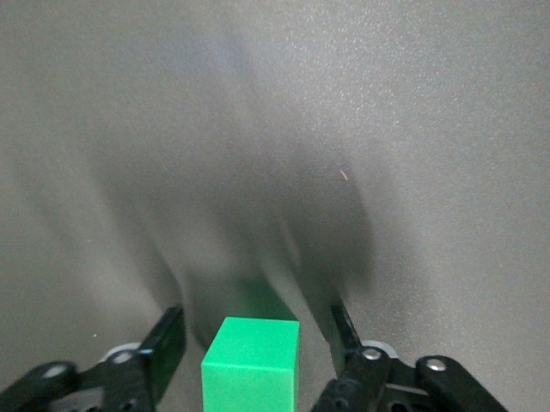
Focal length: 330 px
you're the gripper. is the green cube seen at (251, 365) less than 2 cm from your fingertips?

No.

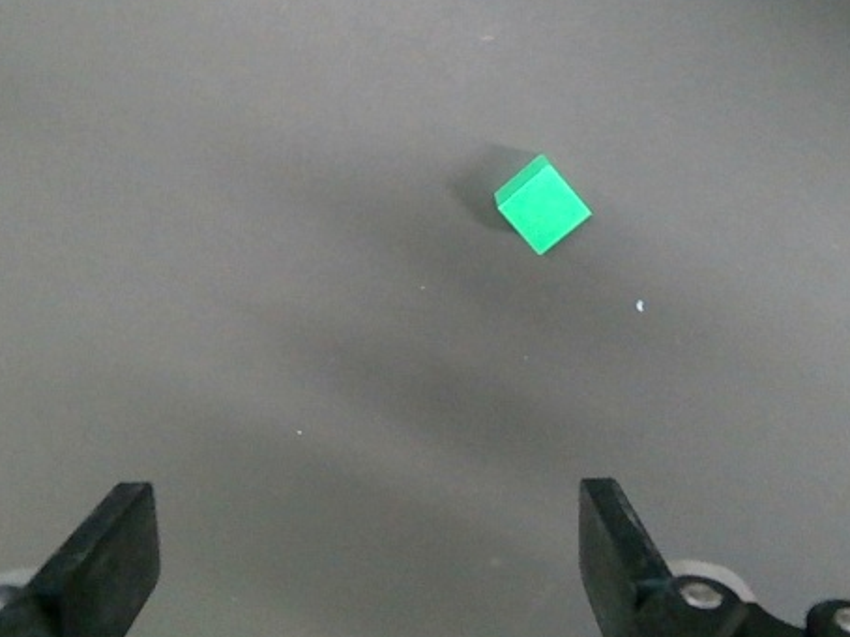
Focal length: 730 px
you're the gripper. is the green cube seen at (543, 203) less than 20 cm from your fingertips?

No.

